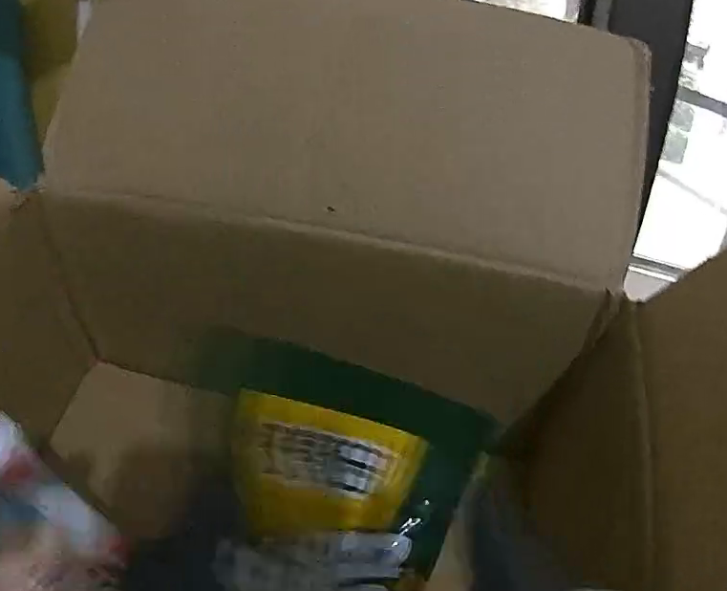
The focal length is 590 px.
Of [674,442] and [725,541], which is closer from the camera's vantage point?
[725,541]

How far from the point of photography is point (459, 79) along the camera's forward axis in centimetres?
22.8

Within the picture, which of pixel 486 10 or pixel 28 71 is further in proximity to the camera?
pixel 28 71

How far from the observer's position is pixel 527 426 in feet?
0.909

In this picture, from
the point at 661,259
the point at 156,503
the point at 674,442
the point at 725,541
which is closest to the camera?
the point at 725,541

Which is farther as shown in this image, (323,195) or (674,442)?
(323,195)

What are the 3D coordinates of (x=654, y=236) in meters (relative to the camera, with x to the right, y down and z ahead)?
(1.080, -0.231, 1.991)

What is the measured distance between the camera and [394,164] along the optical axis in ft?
0.747

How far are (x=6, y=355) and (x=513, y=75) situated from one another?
0.261 m

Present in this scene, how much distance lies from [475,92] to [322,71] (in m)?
0.063

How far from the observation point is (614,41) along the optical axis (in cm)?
22.3

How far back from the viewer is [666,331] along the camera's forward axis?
0.186m

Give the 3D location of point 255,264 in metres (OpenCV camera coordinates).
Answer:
(-0.045, -0.013, 0.245)

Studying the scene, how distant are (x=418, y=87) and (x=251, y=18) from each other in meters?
0.082

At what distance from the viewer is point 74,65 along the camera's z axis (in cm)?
24.5

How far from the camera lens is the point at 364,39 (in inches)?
9.18

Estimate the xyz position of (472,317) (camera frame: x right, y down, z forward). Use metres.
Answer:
(0.045, 0.009, 0.239)

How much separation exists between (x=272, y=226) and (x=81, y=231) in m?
0.098

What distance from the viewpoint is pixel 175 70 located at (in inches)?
9.45

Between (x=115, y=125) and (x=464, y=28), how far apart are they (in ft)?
0.520

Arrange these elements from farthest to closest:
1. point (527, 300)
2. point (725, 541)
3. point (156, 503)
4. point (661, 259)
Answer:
point (661, 259) → point (156, 503) → point (527, 300) → point (725, 541)

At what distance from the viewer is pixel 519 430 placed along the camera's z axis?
28.1cm

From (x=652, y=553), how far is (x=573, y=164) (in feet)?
0.482
